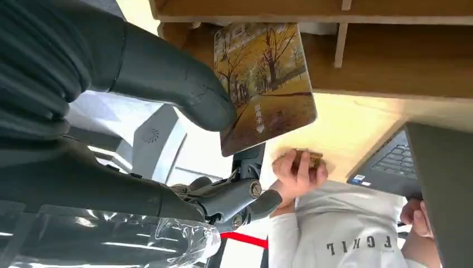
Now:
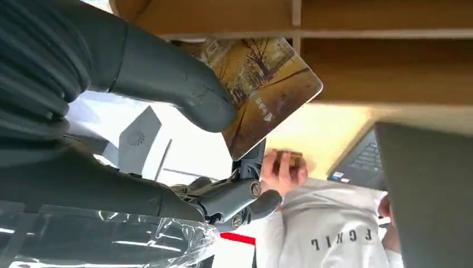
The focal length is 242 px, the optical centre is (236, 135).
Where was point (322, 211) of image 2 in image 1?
[339, 215]
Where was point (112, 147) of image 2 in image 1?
[126, 144]
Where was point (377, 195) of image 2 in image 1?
[397, 202]
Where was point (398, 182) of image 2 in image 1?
[434, 187]
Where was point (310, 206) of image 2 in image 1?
[327, 210]
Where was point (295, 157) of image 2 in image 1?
[315, 158]
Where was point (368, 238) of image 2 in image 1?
[388, 246]
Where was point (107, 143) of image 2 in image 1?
[121, 140]
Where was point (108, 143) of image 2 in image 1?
[122, 140]
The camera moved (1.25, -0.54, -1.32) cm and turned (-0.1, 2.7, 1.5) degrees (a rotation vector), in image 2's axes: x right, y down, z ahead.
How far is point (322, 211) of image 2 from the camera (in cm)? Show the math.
In image 1: (339, 215)
Lens distortion: small
With the camera's turn undone = (339, 215) rotated by (0.1, -2.7, -1.5) degrees = (328, 211)
Shift in x = 328 - 322 = 6 px, too small to triangulate
Depth ≈ 80.4 cm
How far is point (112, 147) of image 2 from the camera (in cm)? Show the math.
In image 1: (126, 144)
Lens distortion: small
With the camera's turn undone = (126, 144) rotated by (0.1, -2.7, -1.5) degrees = (112, 147)
Shift in x = 112 - 112 = 0 px, too small to triangulate
Depth ≈ 318.9 cm
